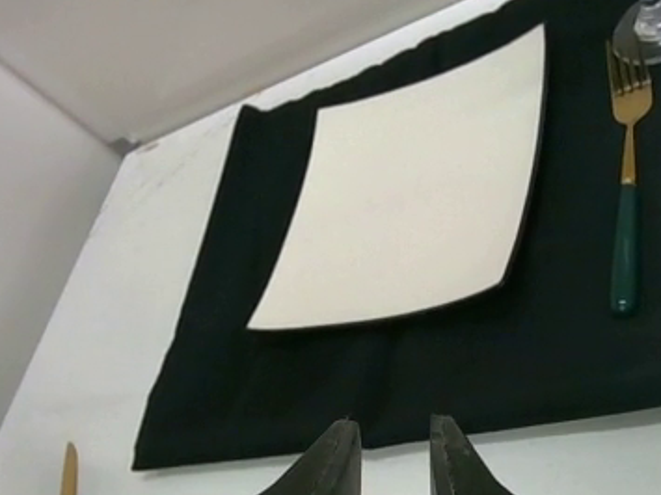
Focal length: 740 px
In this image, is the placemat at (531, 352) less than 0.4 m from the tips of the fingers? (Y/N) Y
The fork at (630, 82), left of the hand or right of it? right
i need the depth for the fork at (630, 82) roughly 0.442 m
